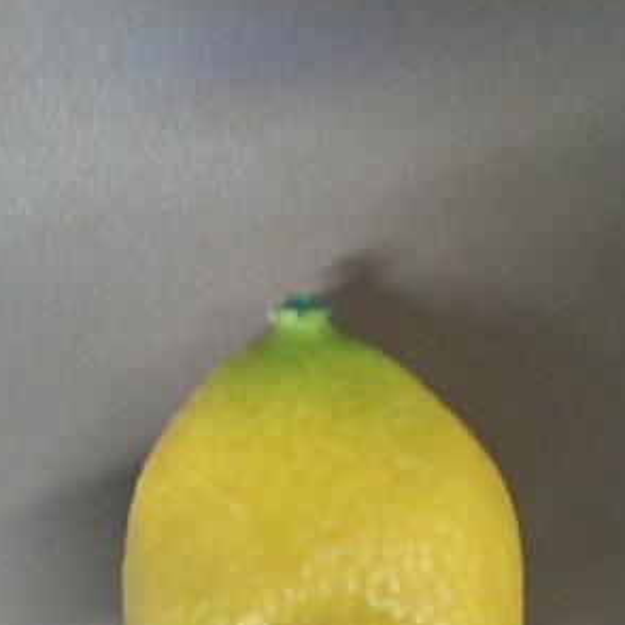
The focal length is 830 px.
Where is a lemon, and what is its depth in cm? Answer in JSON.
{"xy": [319, 589], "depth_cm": 10.3}
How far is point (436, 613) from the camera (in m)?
0.105
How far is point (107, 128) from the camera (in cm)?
13.4
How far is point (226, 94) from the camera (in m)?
0.131
